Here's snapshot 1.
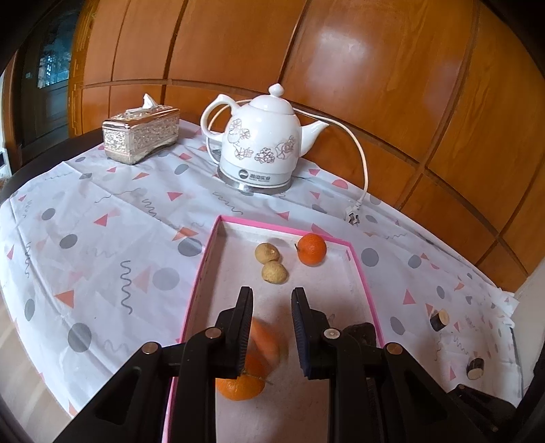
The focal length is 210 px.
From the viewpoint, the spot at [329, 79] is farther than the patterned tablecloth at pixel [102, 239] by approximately 14.1 centimeters.
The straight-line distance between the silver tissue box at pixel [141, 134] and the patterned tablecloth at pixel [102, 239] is 25.1 centimeters.
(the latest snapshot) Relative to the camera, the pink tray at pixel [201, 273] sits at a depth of 18.9 centimeters.
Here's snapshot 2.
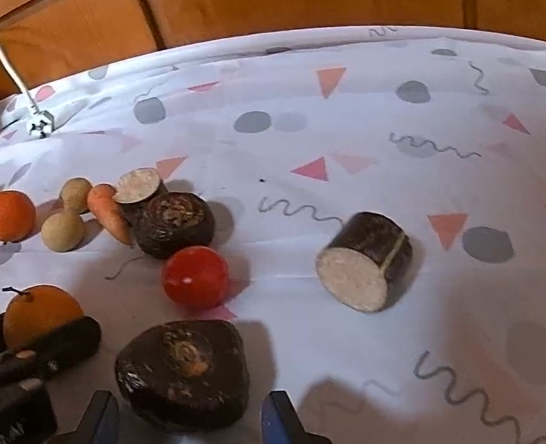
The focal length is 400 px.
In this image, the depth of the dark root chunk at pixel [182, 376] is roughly 12.2 centimeters.
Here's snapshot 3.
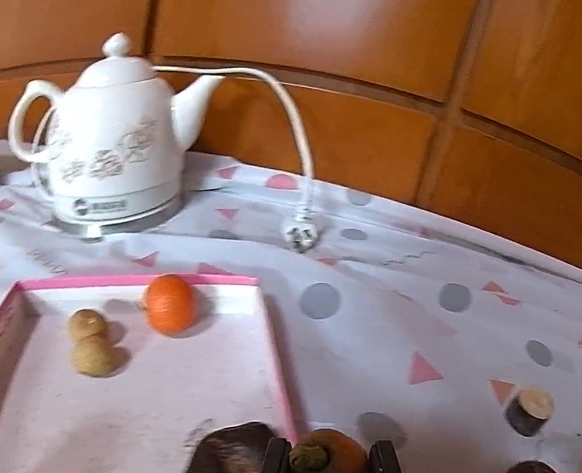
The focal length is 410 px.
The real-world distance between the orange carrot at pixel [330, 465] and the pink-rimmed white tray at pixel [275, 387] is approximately 10.9 centimeters.
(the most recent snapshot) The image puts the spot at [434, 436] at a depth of 21.7 centimeters.
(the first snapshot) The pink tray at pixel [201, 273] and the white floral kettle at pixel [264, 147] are 22.3 centimeters apart.
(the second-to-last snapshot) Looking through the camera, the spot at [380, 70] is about 31.3 centimeters away.
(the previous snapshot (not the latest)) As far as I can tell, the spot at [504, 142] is 26.0 centimeters from the camera.
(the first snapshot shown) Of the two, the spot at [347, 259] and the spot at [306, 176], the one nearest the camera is the spot at [347, 259].
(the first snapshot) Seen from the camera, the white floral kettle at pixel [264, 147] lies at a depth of 31.3 centimeters.
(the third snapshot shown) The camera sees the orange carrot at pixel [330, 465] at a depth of 9.9 centimeters.
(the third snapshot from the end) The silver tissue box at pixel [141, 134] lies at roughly 33.0 centimeters from the camera.
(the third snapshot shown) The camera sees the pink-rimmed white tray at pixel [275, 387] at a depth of 20.5 centimeters.
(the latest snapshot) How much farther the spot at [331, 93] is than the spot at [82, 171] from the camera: 11.4 centimeters.
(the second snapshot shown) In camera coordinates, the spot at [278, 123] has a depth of 30.9 centimeters.
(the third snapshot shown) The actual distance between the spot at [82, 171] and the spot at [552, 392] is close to 45.9 centimeters.
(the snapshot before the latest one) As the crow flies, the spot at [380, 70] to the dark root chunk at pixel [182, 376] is 29.0 centimeters.
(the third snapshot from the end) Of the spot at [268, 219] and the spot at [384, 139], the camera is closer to the spot at [268, 219].
